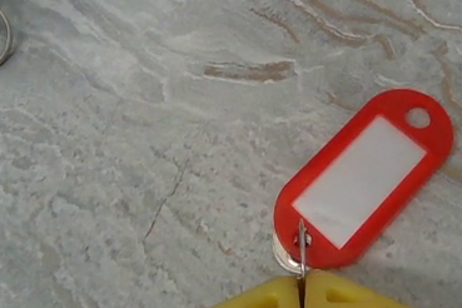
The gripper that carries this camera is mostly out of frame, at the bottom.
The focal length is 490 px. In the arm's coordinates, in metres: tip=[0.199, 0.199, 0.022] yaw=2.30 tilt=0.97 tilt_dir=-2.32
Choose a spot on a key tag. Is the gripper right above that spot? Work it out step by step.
Key tag: pixel (353, 187)
Where the gripper would land: (306, 306)
Offset right in the image ≈ 0.011 m
Offset up in the image ≈ 0.025 m
Image right, in the arm's axes = (cos(yaw), sin(yaw)) = (cos(2.30), sin(2.30)) = (-0.666, 0.746)
Image up, in the arm's axes = (-sin(yaw), cos(yaw)) = (-0.746, -0.666)
Move = offset right × image right + offset up × image up = 0.011 × (-0.666, 0.746) + 0.025 × (-0.746, -0.666) = (-0.026, -0.008) m
New position = tip + move = (0.199, 0.199) + (-0.026, -0.008) = (0.173, 0.191) m
Length of the move = √((-0.026)² + (-0.008)²) = 0.027 m
Lined up (within 0.02 m)? 0.027 ≥ 0.02, so no
